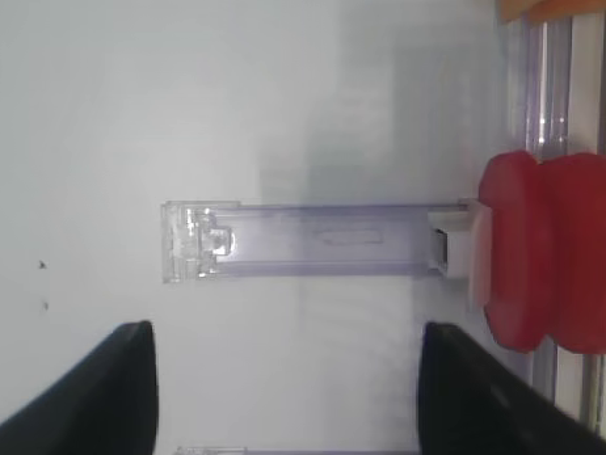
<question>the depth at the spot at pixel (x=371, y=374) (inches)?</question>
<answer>12.7</answer>
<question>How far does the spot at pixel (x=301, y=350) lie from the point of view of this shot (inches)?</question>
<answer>12.7</answer>
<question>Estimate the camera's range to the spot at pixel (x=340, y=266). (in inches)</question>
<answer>12.4</answer>
